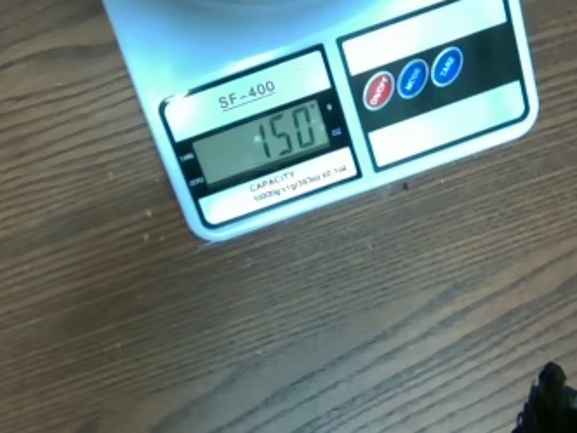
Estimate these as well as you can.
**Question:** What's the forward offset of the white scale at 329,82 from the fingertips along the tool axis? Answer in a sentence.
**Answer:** Ignoring sideways offset, the white scale at 329,82 is ahead of the fingertips along the approach axis by 5.9 in.

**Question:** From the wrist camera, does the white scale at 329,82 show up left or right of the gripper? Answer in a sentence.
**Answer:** Aligning the TCP with the white scale at 329,82 requires a shift to the right.

